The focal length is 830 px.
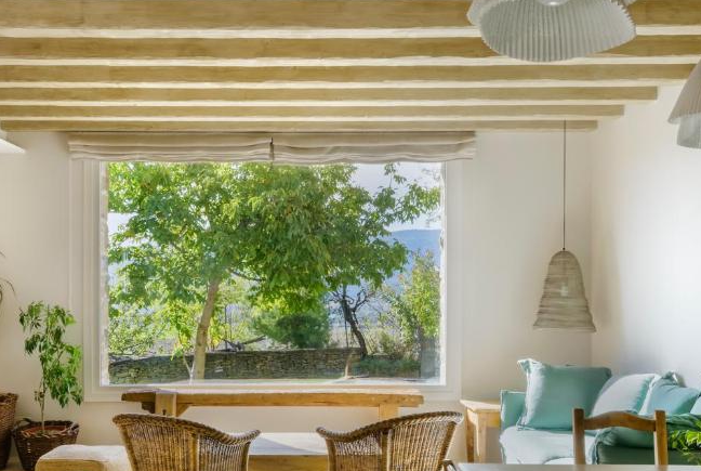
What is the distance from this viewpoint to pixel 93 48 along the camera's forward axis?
4089mm

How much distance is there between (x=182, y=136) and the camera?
6.25 meters

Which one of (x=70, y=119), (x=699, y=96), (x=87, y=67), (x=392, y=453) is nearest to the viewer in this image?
(x=699, y=96)

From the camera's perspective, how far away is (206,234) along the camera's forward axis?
21.2 feet

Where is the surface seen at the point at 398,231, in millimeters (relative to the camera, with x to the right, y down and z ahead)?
(375, -31, 6540)

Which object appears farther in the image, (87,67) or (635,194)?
(635,194)

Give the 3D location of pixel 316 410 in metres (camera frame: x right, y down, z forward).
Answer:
(-0.26, 1.35, 6.32)

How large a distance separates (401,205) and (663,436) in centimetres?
357

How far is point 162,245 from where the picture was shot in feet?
21.2

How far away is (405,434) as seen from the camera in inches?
150

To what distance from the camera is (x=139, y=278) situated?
21.1ft

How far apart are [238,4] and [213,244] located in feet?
9.94

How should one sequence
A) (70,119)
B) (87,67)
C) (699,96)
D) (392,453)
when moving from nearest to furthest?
(699,96), (392,453), (87,67), (70,119)

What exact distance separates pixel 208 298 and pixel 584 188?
306 cm

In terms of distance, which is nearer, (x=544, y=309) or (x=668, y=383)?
(x=668, y=383)

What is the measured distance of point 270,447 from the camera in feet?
16.4

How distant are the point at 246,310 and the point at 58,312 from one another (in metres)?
1.41

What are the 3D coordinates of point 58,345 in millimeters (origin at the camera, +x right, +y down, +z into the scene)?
(-2143, 810, 5952)

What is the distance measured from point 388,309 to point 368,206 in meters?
0.82

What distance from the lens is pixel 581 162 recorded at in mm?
6576

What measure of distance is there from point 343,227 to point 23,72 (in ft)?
9.06

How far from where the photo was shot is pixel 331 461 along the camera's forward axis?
3905mm
